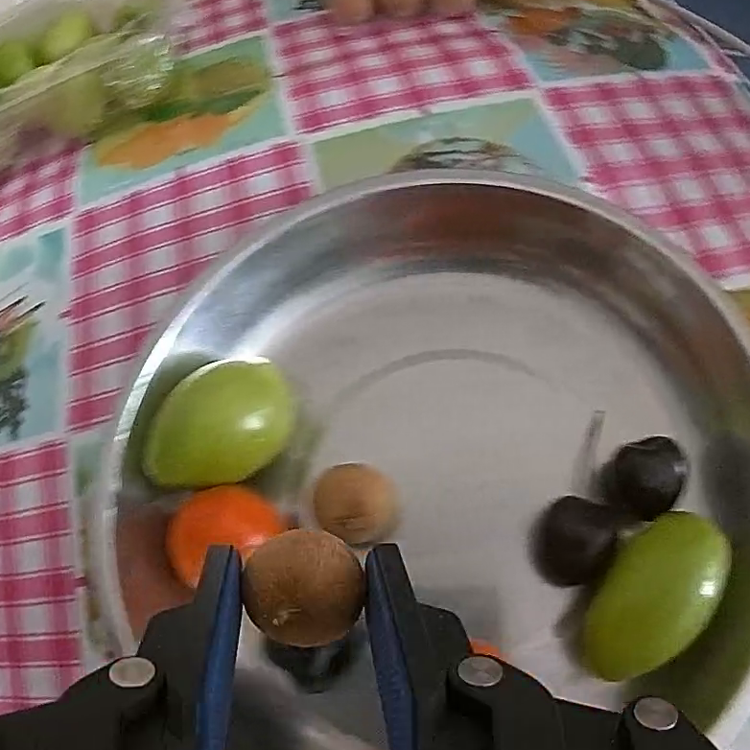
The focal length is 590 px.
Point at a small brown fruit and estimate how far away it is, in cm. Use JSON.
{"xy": [353, 503], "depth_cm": 18.1}
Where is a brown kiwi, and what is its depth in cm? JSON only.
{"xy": [302, 587], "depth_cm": 11.3}
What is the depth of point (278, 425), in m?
0.198
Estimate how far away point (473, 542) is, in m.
0.191
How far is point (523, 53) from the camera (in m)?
0.260
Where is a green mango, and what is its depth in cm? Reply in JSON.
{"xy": [219, 424], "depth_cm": 19.0}
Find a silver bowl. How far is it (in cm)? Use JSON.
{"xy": [454, 213], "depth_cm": 21.1}
